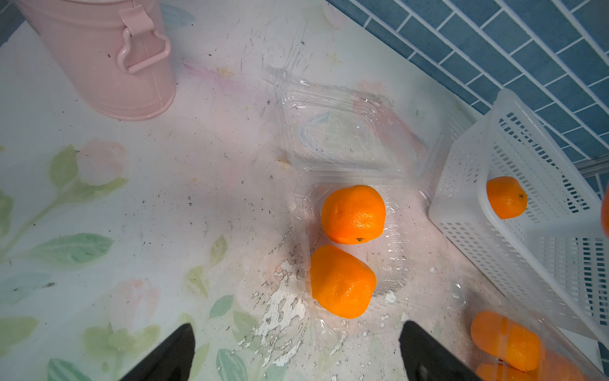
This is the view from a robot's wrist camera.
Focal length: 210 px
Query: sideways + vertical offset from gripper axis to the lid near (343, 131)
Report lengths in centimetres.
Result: right by 7.4 centimeters; up by 3.0 centimeters
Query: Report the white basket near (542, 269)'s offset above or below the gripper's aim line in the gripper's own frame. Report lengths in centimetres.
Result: down by 10.6 centimeters
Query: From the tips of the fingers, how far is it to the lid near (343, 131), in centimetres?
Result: 30.0 centimeters
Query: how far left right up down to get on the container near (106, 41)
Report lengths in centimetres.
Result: left by 13.6 centimeters; up by 11.6 centimeters
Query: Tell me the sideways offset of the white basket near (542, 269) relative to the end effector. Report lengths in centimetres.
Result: right by 31.8 centimeters
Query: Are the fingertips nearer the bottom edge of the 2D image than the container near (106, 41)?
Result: yes
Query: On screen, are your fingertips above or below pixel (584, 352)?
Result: above
